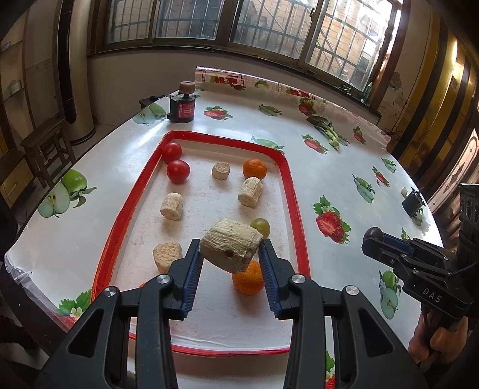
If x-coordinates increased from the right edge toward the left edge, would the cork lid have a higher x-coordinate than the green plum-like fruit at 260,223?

Yes

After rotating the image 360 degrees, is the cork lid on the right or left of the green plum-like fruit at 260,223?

Left

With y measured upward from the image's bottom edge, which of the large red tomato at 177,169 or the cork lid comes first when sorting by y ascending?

The large red tomato

